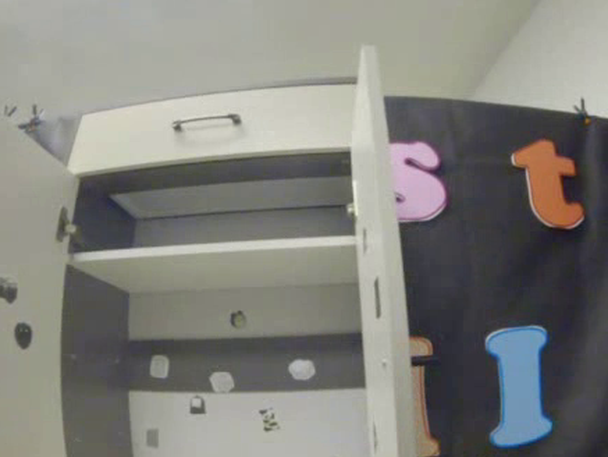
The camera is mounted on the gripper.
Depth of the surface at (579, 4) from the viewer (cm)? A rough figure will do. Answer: 148 cm.
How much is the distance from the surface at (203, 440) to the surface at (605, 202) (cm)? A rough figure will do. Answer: 122 cm.
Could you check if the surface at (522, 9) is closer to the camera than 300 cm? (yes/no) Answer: Yes.
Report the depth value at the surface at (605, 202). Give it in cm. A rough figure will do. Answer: 103 cm.
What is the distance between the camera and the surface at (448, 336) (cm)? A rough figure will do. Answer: 92 cm.
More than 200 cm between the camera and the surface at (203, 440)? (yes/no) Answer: No.
